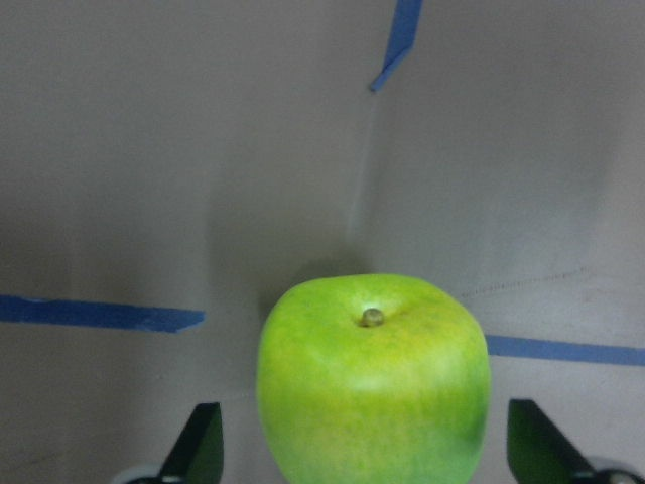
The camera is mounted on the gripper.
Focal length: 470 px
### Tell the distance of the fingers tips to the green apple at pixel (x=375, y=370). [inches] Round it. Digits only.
1

